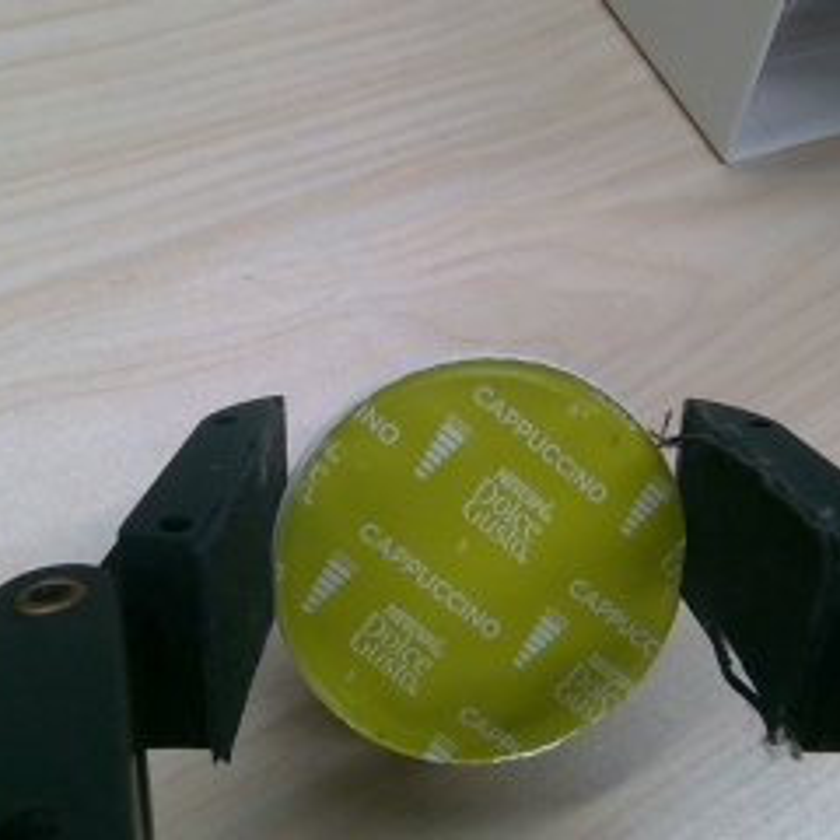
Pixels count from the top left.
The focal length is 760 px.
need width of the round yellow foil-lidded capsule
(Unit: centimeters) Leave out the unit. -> 4.7
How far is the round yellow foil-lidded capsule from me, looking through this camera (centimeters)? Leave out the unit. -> 8.5
